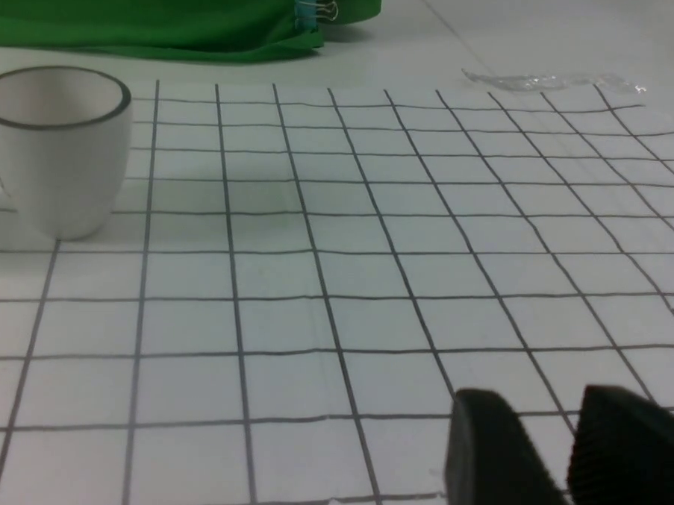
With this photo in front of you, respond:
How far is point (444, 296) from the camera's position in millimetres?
368

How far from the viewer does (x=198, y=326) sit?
0.326 meters

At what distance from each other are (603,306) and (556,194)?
0.386 feet

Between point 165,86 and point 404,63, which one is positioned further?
point 404,63

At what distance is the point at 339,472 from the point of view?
26.9 cm

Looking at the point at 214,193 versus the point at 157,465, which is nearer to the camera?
the point at 157,465

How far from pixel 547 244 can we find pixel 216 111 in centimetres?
26.2

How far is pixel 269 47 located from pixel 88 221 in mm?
310

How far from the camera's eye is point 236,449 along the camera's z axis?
0.272 metres

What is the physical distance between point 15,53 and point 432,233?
1.282 feet

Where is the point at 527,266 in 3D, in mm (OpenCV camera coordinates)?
(110, 8, 399)

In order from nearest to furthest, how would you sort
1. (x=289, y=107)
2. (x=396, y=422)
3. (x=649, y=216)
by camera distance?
(x=396, y=422) → (x=649, y=216) → (x=289, y=107)

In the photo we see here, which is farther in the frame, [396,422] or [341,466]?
[396,422]

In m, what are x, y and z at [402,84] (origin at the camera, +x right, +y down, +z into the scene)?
(0.057, -0.148, 0.602)

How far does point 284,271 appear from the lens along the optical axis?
1.209 feet

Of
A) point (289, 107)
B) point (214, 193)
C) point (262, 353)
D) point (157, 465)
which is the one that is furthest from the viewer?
point (289, 107)

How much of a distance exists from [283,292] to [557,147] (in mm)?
283

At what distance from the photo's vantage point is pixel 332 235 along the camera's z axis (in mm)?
402

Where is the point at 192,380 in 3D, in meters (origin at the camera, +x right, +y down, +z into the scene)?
(-0.064, 0.057, 0.298)

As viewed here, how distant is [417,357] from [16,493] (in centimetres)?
18.2

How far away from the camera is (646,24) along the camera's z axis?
828mm

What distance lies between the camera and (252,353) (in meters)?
0.316

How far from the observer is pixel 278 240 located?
0.391 m
